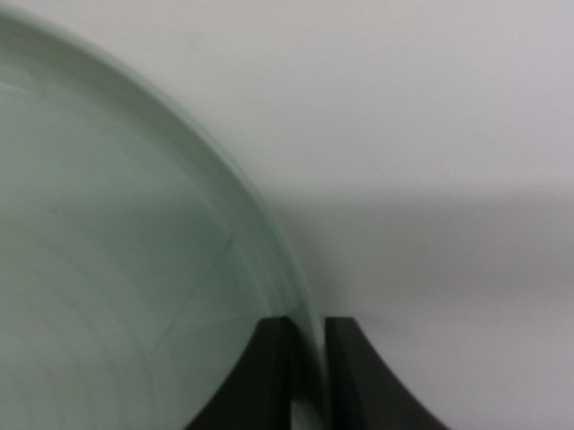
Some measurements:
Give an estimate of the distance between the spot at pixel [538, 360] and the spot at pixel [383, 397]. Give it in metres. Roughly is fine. 0.07 metres
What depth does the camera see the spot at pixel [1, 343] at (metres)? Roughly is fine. 0.12 metres
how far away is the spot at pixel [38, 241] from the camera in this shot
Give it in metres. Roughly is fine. 0.12 metres
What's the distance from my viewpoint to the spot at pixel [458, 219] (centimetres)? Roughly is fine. 13 centimetres
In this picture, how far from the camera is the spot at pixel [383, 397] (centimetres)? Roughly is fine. 8 centimetres
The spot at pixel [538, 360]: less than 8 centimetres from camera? no
